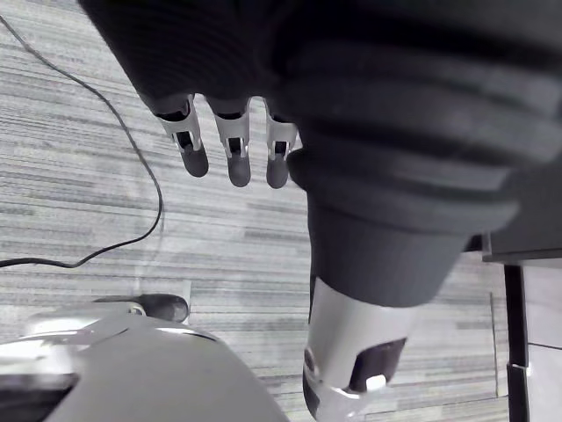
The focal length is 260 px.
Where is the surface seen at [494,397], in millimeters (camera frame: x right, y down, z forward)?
(743, 641, 931)

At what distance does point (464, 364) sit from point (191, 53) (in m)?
1.185

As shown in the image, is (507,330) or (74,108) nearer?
(74,108)

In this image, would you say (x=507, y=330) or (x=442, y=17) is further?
(x=507, y=330)

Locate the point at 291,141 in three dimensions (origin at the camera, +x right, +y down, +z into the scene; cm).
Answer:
(0.2, -4.5, 15.2)

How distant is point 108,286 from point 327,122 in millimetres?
637

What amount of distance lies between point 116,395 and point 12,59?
2.481 ft

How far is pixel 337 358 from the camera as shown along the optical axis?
2.82 inches

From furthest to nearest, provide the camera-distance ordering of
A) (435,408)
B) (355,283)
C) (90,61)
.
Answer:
(435,408) → (90,61) → (355,283)

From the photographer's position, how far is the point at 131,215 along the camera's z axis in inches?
22.41

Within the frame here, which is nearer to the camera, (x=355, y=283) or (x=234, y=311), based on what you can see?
(x=355, y=283)

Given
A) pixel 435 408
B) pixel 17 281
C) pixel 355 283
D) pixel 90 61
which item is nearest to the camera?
pixel 355 283

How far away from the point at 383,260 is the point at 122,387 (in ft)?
0.468

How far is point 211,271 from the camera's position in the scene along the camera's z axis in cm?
61.8

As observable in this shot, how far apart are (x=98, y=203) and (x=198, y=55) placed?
0.616 meters

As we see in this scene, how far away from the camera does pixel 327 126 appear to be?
5.2 centimetres

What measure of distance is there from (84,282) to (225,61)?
631 mm

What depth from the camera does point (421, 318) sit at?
0.855 m

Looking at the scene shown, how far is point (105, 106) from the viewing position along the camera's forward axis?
57.6 cm

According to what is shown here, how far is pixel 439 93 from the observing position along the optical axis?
0.137 ft

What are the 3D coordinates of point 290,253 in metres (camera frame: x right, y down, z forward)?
(0.005, 0.091, 0.699)

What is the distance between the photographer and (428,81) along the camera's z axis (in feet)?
0.135

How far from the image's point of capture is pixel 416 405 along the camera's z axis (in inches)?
31.68
